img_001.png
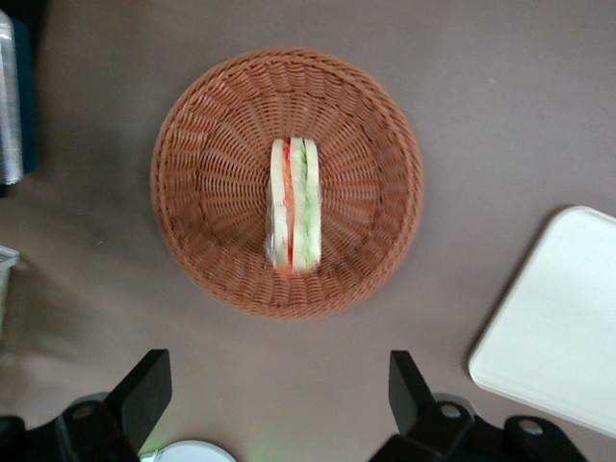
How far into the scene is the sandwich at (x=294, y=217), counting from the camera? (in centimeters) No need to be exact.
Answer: Around 37 cm.
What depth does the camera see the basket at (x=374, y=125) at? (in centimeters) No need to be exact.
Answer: Close to 40 cm.
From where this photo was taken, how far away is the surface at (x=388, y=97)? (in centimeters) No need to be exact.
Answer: About 37 cm.
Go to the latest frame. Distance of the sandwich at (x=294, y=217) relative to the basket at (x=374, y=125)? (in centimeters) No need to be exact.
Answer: Best guess: 14 cm.
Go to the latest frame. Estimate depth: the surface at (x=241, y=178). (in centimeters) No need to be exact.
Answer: The surface at (x=241, y=178) sits about 44 cm away.
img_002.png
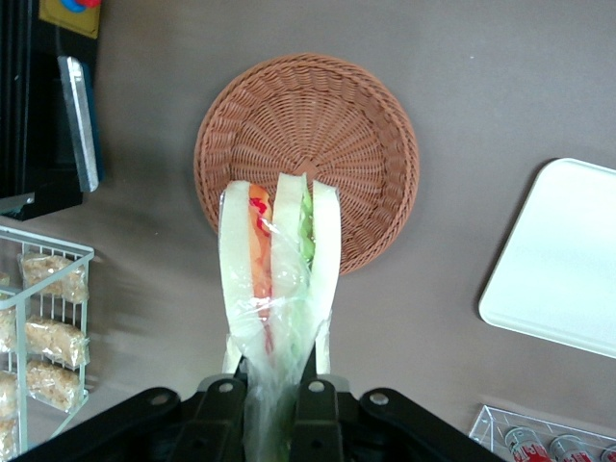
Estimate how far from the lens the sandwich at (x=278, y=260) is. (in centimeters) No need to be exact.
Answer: It's roughly 15 cm from the lens.
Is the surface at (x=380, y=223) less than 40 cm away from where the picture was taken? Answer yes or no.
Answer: No
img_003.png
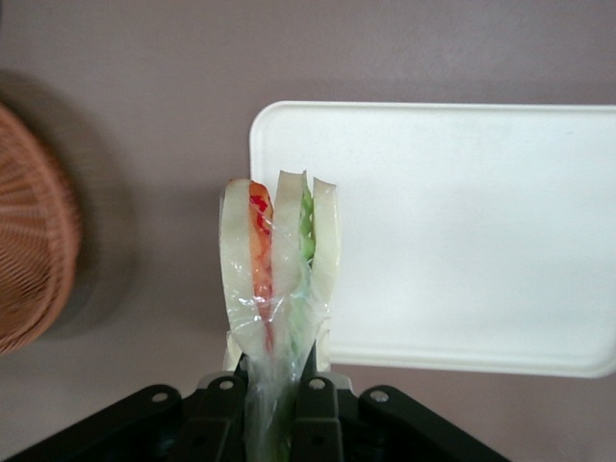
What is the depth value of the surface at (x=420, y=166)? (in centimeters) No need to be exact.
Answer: It's 35 cm away.
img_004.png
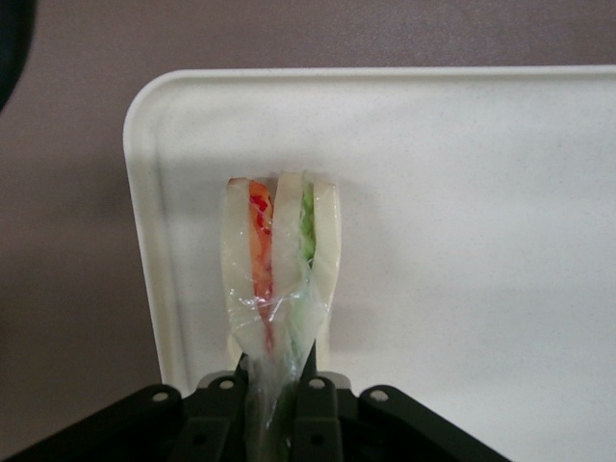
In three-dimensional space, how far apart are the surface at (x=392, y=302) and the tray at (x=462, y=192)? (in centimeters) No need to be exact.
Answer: They're about 7 cm apart.
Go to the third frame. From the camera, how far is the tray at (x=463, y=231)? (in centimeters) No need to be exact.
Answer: Depth: 36 cm.
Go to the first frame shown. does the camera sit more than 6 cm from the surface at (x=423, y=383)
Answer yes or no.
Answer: Yes
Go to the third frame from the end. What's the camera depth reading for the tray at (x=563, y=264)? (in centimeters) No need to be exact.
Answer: 54 cm.
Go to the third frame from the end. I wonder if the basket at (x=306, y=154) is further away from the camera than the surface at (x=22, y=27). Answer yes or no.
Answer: Yes
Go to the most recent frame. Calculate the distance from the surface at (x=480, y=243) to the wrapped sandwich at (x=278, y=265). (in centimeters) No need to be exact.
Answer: Approximately 11 cm.
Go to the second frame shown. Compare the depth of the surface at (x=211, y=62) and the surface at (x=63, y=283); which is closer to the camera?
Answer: the surface at (x=211, y=62)
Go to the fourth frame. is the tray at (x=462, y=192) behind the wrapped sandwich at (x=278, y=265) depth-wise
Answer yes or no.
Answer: Yes
